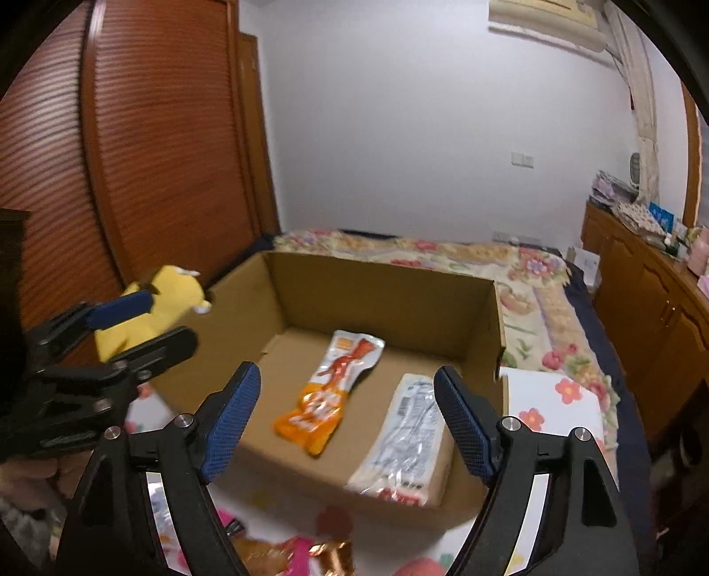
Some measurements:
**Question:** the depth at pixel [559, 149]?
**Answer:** 1.260 m.

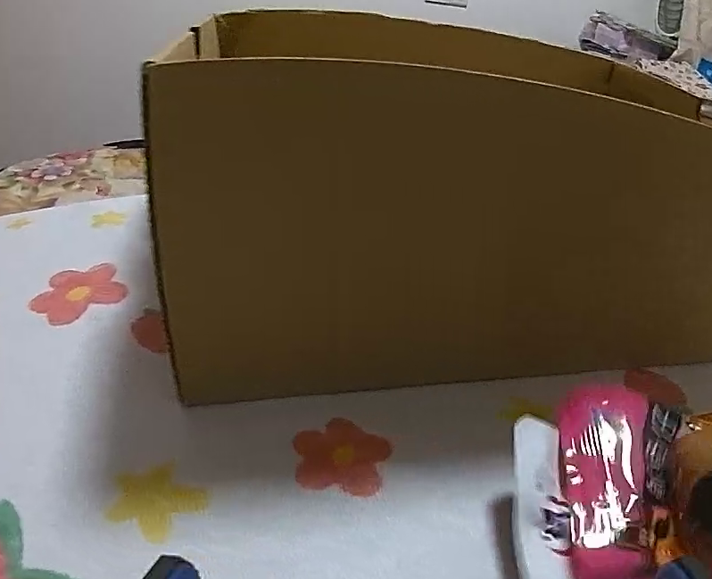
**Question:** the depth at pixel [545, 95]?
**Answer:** 0.149 m.

